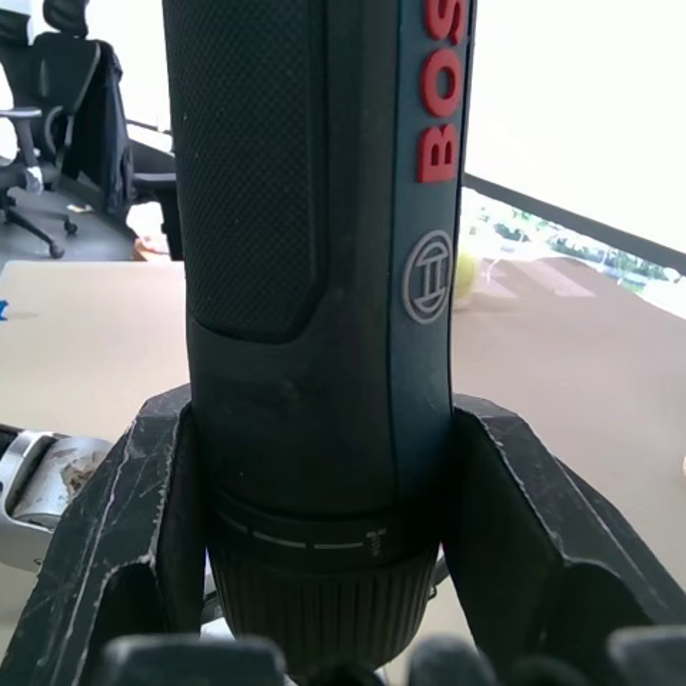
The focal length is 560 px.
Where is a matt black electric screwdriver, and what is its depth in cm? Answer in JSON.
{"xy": [320, 110], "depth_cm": 5.7}
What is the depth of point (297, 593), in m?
0.078
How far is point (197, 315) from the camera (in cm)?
7.1
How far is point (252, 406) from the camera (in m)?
0.070
